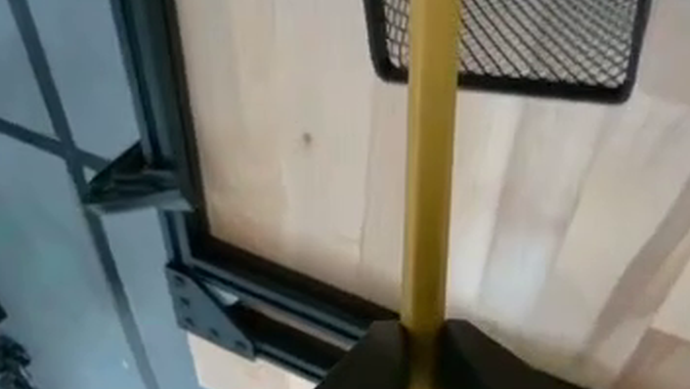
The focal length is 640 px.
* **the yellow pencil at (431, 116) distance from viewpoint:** 9.1 cm
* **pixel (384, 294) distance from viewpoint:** 34.3 cm
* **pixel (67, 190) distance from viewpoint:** 208.9 cm
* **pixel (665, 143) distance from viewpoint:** 22.3 cm
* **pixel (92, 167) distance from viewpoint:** 194.6 cm
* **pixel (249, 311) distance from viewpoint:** 39.5 cm
